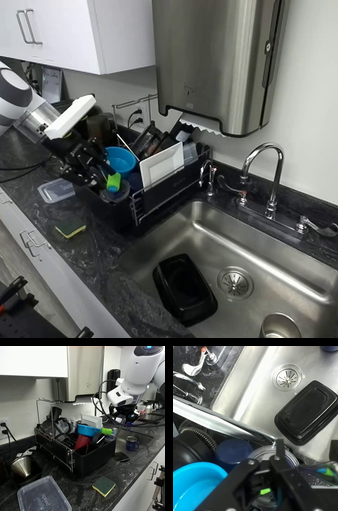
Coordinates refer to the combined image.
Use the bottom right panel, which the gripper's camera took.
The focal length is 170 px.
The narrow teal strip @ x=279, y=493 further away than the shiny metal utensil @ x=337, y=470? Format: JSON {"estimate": false}
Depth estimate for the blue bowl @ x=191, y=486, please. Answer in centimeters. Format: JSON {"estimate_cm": 26.1}
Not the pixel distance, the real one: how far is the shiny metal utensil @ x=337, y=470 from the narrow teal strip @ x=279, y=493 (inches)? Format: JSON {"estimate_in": 2.4}
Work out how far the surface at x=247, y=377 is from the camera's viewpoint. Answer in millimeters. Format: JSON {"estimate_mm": 650}
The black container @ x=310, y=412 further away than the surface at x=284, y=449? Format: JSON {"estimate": true}
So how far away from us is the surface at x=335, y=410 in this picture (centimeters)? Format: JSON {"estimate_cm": 53.4}
